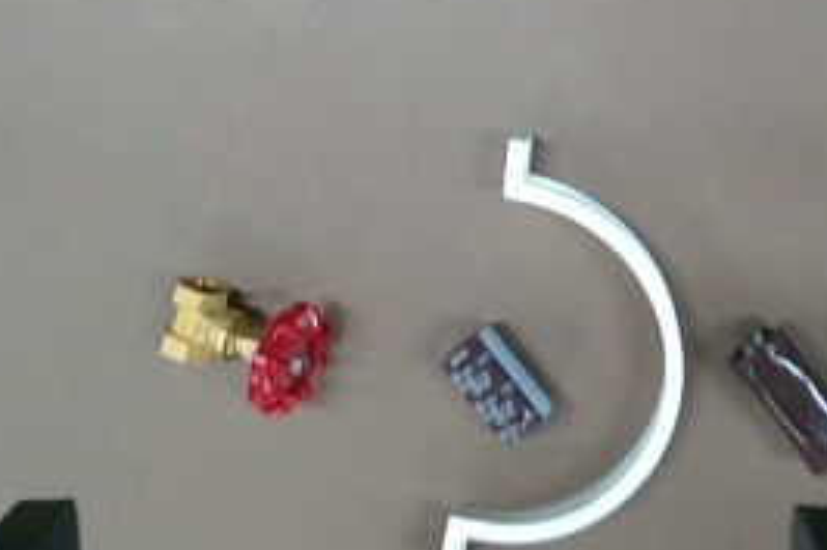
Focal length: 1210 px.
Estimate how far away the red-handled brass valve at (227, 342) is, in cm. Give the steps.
Physical size ≈ 7.2 cm
Edges: (169, 328), (322, 367)
Size in the image = √((322 - 169)² + (367 - 328)²) = 158 px
Depth = focal length · physical size / size in the image = 1210 · 7.2 / 158 = 55.1 cm
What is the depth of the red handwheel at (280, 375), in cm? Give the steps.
Physical size ≈ 5.1 cm
Edges: (261, 412), (317, 308)
Size in the image = √((317 - 261)² + (412 - 308)²) = 118 px
Depth = focal length · physical size / size in the image = 1210 · 5.1 / 118 = 52.3 cm
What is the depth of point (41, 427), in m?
0.582
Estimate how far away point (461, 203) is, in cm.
55.1
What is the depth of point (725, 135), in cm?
53.6
